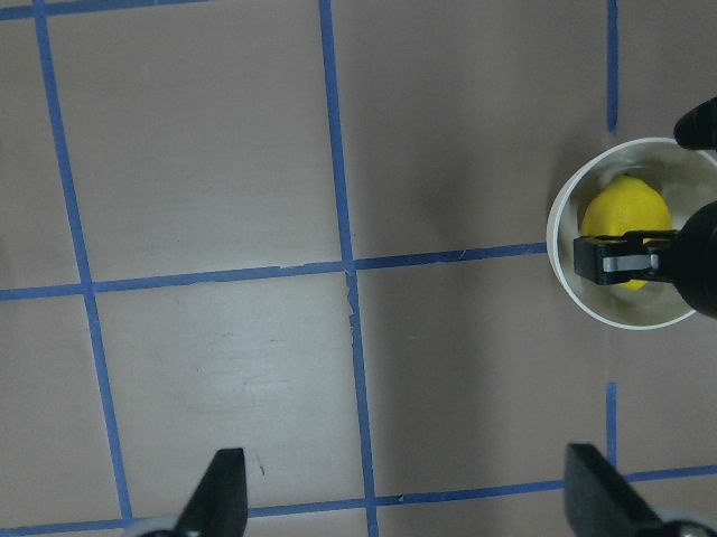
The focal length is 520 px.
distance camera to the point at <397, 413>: 50.0 centimetres
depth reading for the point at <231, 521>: 13.0 centimetres
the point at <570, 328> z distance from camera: 48.8 centimetres
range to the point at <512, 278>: 47.9 centimetres
